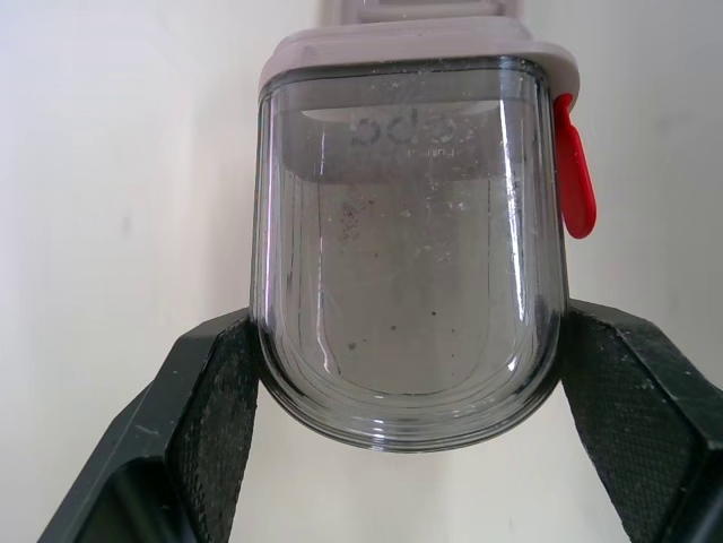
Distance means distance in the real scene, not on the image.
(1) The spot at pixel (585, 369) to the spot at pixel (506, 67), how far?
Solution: 2.4 inches
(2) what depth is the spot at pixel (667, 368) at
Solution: 2.5 inches
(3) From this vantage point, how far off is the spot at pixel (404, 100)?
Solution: 3.5 inches
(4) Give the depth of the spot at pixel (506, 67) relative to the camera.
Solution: 3.4 inches
